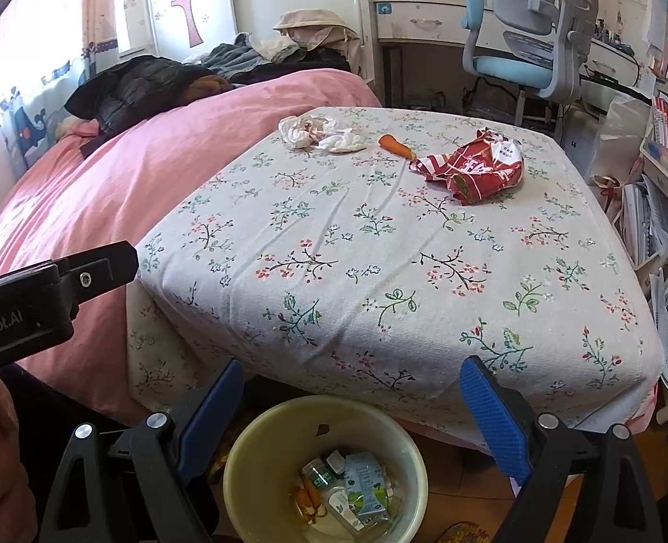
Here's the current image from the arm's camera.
Seen from the camera, the spot at [361, 177] lies at a depth of 0.31 m.
The spot at [152, 198] lies at roughly 0.31 m from the camera.
Looking through the camera, the spot at [417, 162] is about 0.31 m away.
In camera coordinates, the spot at [465, 481] has a depth of 0.39 m.
